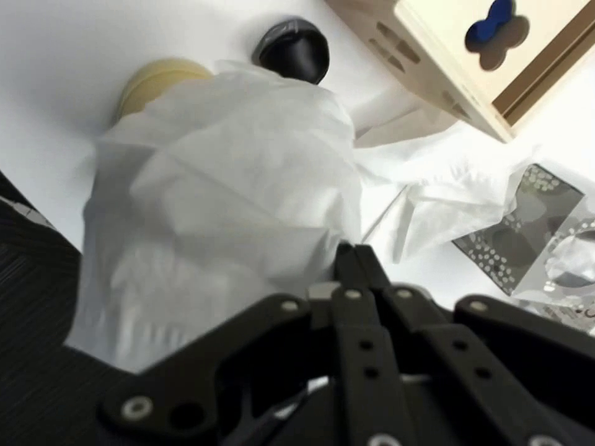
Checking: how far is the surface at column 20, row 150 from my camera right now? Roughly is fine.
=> 37 cm
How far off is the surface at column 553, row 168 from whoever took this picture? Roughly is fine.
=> 47 cm
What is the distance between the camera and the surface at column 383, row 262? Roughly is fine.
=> 53 cm
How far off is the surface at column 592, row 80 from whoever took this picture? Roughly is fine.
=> 51 cm
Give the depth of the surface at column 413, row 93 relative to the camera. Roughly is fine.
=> 45 cm
